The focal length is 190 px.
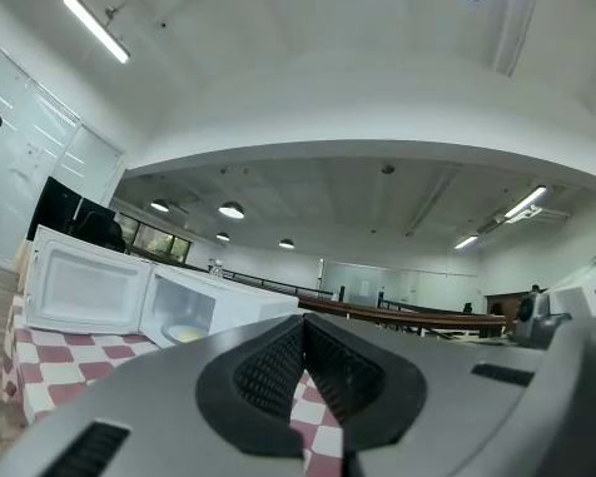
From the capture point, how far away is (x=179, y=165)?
2146 millimetres

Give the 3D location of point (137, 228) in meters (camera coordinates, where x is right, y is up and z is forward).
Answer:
(-4.498, 0.193, 4.366)

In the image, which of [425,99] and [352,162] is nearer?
[425,99]

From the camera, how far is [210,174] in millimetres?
4025

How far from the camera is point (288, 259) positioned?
6080mm

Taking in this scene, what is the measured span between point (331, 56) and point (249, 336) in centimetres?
266.9

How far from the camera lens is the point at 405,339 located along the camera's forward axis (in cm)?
6.8

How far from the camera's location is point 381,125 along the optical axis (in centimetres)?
124.3

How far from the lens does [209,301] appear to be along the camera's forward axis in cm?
73.8

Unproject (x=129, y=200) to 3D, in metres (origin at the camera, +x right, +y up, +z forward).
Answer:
(-4.306, 0.871, 3.831)

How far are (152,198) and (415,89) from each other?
592.6cm

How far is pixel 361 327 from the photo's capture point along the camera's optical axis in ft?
0.31

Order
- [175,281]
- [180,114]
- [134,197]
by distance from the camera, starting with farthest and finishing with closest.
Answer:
[134,197]
[180,114]
[175,281]

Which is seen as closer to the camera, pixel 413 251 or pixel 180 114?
pixel 180 114

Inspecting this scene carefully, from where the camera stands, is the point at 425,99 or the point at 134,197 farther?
the point at 134,197

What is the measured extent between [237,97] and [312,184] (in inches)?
88.78

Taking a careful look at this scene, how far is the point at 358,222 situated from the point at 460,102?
3.99 meters

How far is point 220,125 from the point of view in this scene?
1890 mm

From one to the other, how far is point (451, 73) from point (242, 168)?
3696 mm

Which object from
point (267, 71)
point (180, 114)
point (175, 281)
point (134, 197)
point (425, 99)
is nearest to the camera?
point (175, 281)

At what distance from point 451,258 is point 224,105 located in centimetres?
657.0

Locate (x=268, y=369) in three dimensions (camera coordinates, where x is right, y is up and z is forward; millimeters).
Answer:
(-13, -57, 73)

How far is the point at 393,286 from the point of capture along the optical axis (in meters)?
5.28
